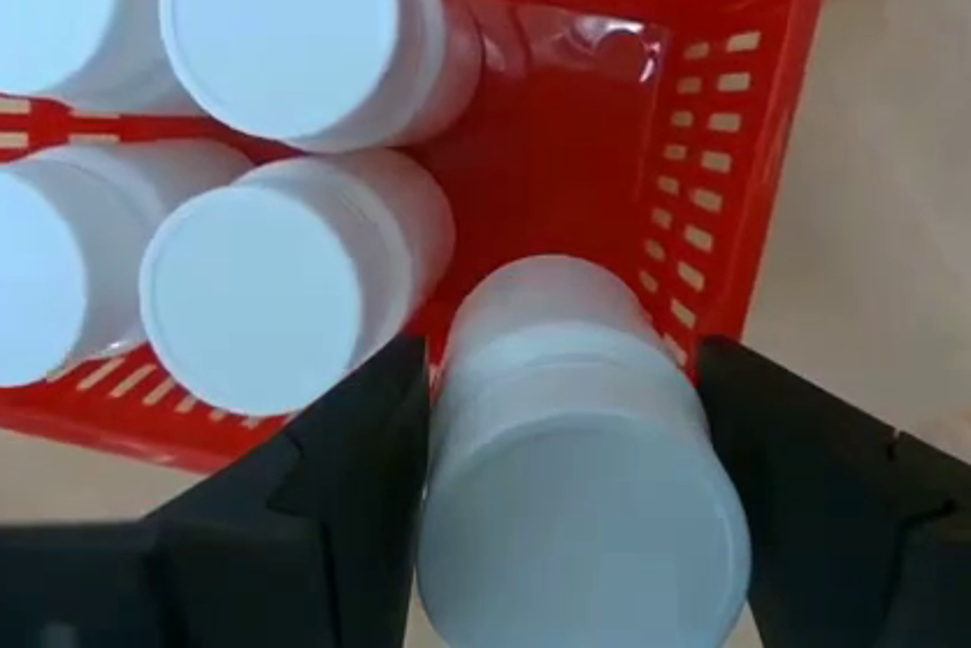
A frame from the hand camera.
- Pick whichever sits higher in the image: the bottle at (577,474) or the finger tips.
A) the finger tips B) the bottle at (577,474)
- A
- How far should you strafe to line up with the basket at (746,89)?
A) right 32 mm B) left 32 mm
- A
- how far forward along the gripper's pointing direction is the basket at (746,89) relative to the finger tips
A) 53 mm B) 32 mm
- B
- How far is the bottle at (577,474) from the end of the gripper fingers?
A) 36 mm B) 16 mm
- A
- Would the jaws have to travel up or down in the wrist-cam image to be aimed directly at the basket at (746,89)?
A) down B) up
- B
